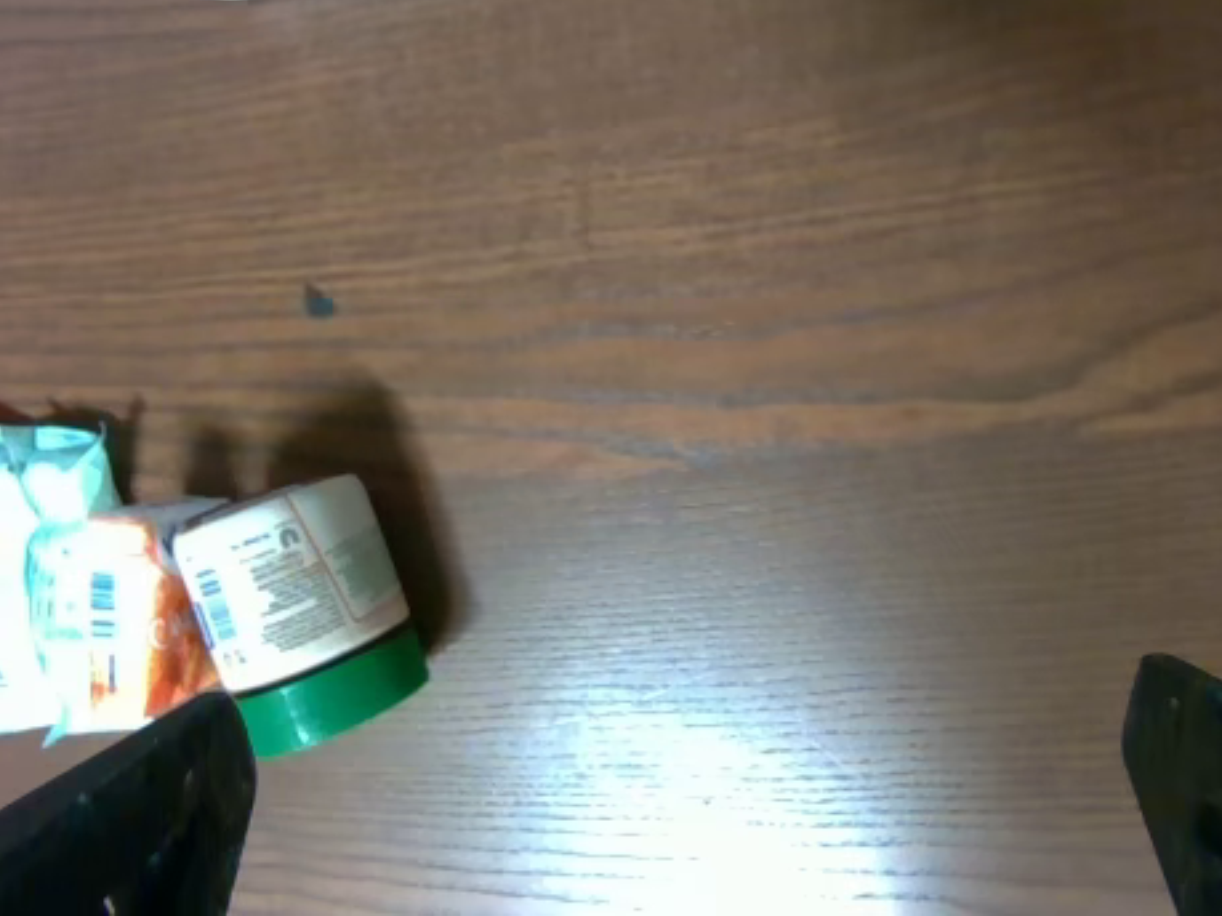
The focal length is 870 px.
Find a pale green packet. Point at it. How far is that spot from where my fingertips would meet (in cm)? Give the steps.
Where the fingertips would meet: pixel (663, 750), depth: about 9.5 cm
Pale green packet: pixel (30, 472), depth: about 34.1 cm
Ahead = object depth - fingertip depth = 34.1 - 9.5 = 24.6 cm
Right of the fingertips: about -25.2 cm
Down from the fingertips: about -1.9 cm
Straight-line distance = sqrt(ahead^2 + right^2 + down^2) = sqrt(24.6^2 + (-25.2)^2 + (-1.9)^2) = 35.3 cm
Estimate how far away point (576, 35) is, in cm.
31.9
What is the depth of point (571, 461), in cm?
32.9
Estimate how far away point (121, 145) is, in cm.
35.2
